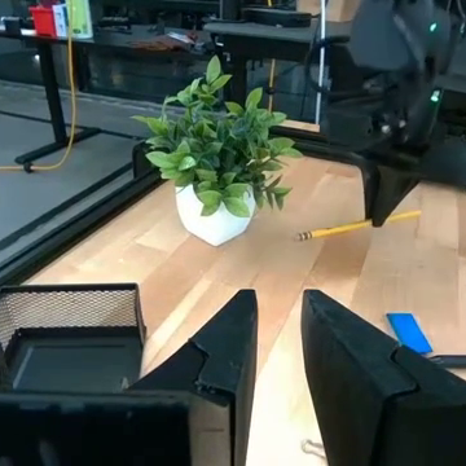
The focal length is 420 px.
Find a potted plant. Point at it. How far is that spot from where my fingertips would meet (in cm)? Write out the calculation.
Where the fingertips would meet: at (269, 310), depth ≈ 11.0 cm
Potted plant: at (216, 153), depth ≈ 41.0 cm
Ahead = object depth - fingertip depth = 41.0 - 11.0 = 30.0 cm
Right of the fingertips ≈ -2.4 cm
Down from the fingertips ≈ -10.1 cm
Straight-line distance = √(ahead² + right² + down²) = √(30.0² + (-2.4)² + (-10.1)²) = 31.7 cm
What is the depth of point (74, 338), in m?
0.34
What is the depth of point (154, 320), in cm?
36.4
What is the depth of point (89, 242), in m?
0.46
